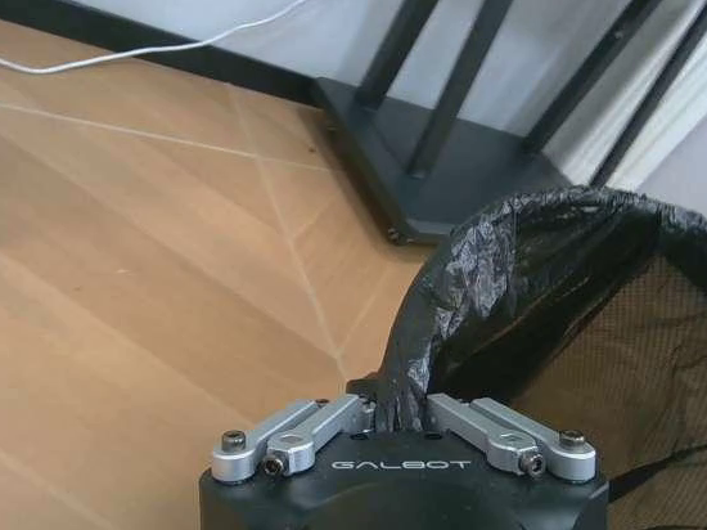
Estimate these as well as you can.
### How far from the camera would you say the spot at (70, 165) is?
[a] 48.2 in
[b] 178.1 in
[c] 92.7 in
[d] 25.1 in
d

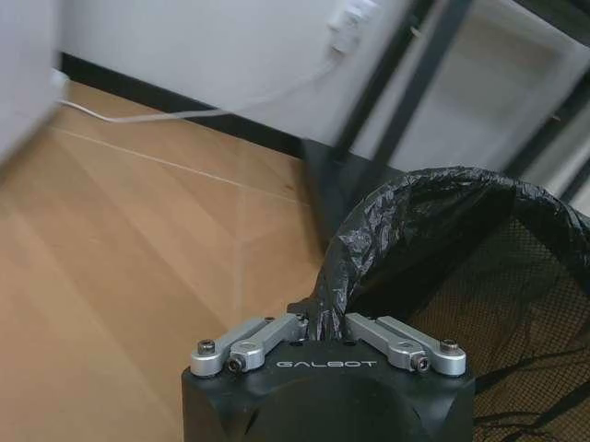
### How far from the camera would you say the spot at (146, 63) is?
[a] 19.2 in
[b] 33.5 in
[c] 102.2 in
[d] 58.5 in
b

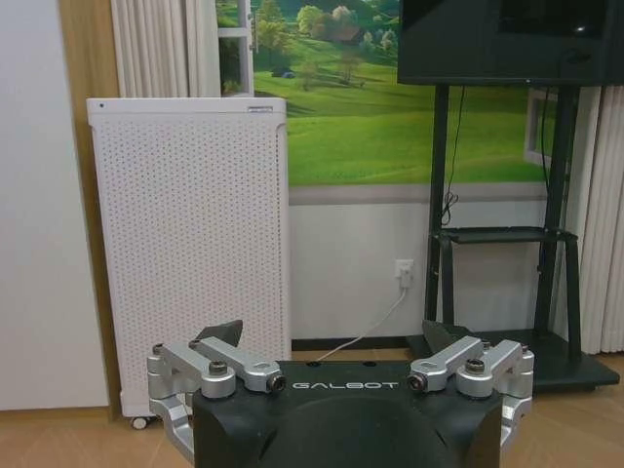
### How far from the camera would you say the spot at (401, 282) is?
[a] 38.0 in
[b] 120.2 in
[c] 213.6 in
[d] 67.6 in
d

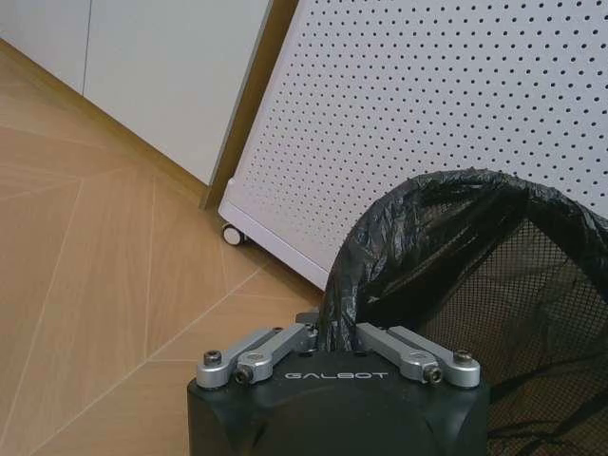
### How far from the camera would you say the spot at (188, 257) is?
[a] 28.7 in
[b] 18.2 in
a

